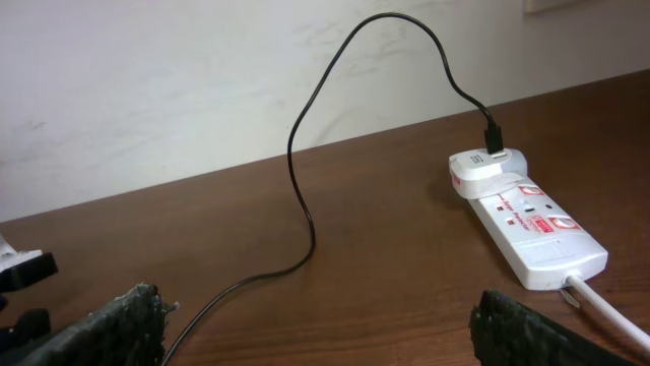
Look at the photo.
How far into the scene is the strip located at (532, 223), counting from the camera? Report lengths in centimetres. 28.8
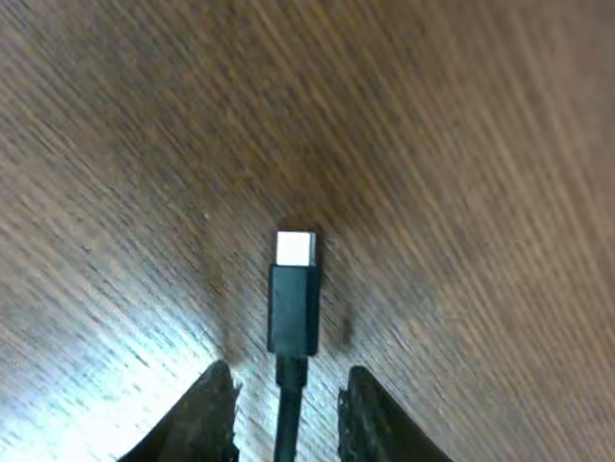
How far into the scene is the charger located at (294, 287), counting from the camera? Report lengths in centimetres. 8.9
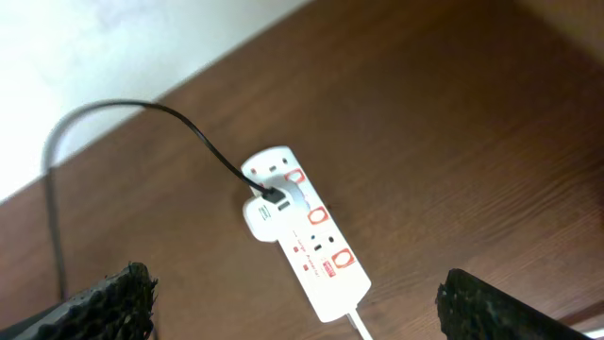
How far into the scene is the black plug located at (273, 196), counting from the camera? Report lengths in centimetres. 33.2
